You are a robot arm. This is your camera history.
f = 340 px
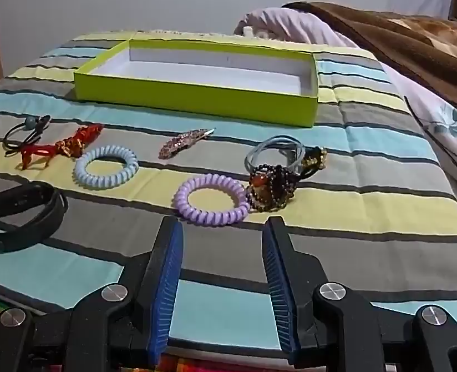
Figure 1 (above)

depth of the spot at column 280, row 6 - 146 cm.
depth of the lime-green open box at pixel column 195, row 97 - 34 cm.
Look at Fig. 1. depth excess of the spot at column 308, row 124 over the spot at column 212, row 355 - 18 cm.
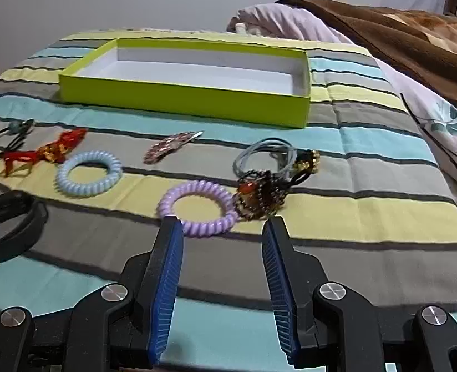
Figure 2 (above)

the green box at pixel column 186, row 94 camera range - 32 cm.
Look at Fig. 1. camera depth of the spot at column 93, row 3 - 119 cm.
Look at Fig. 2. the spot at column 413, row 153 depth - 29 cm.
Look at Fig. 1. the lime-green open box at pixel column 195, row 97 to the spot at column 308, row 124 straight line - 12 cm.
